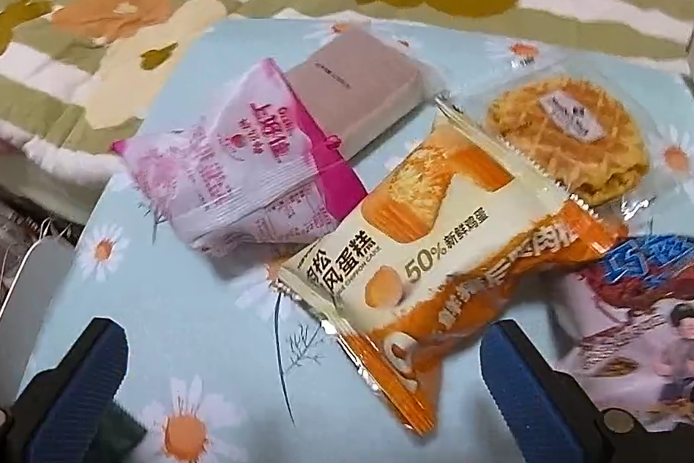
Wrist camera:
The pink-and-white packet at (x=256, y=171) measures 8.0 cm across.
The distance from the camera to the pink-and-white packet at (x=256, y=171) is 19.8 cm.
